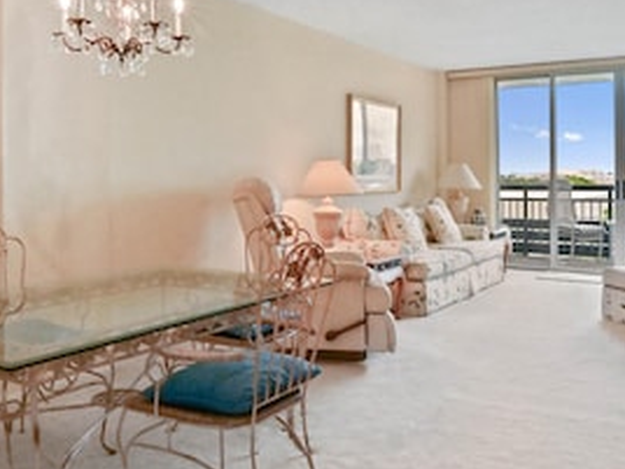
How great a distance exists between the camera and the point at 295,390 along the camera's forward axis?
7.82ft

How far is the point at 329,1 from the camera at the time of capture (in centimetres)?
507

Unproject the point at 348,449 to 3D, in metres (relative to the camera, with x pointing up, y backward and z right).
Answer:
(-0.91, -3.00, 0.16)

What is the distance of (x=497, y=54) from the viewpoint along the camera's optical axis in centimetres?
737

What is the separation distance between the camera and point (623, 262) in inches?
308

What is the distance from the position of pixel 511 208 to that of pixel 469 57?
7.07 ft

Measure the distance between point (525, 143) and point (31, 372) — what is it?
7474 millimetres

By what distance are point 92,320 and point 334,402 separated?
171cm

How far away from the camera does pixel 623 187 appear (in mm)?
7719

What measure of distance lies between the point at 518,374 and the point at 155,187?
2560 millimetres

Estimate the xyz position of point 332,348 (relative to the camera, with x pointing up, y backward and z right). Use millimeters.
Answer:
(-717, -4405, 128)

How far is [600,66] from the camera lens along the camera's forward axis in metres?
7.62

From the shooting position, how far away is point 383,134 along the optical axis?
7.34 m

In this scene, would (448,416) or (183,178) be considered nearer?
(448,416)

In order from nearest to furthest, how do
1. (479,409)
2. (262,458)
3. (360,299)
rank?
(262,458) → (479,409) → (360,299)

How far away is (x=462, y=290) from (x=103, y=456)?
407 cm

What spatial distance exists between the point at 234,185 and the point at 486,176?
4.48 metres

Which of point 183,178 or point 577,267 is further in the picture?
point 577,267

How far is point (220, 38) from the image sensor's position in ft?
16.1

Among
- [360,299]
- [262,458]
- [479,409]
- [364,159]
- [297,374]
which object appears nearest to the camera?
[297,374]

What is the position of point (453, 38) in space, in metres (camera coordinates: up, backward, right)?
(1.96, -6.50, 1.40)

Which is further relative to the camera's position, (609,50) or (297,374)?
(609,50)

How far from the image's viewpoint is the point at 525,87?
8301mm
